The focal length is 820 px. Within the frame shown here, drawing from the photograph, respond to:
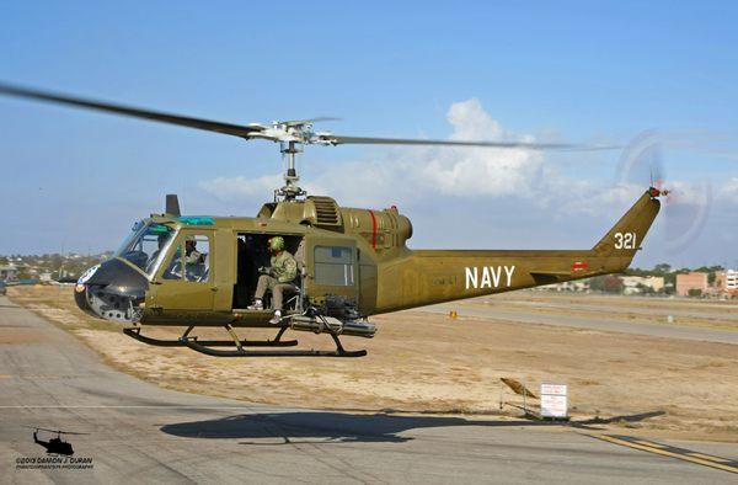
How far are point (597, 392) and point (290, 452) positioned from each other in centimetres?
1689

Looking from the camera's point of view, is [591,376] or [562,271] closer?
[562,271]

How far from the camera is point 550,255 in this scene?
19.5 meters

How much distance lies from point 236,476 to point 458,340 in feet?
125

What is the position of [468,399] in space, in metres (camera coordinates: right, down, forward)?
(3.14, 4.98, 26.05)

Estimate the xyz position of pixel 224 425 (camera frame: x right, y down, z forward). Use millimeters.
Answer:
(-3219, 4069, 18281)

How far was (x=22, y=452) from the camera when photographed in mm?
14508

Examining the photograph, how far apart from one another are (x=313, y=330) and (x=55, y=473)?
5032 mm

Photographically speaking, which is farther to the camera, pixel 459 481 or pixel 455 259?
pixel 455 259

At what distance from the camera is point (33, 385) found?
24500 millimetres

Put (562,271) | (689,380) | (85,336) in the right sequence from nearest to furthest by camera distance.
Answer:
1. (562,271)
2. (689,380)
3. (85,336)

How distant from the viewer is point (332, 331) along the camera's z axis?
51.4 ft

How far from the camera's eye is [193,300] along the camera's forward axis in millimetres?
14742

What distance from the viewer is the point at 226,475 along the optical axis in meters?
13.2

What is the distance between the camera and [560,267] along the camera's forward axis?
19562 mm

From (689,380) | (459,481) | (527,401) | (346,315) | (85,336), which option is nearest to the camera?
(459,481)

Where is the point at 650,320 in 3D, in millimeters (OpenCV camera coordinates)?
(27034, 7513, 78938)

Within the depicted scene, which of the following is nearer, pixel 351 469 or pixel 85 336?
pixel 351 469

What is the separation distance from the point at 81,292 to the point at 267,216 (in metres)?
4.08

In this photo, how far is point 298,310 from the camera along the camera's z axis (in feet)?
51.1

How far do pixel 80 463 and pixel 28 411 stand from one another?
6428mm

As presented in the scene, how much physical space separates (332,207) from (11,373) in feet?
54.4

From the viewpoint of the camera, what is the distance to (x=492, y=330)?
6100 cm
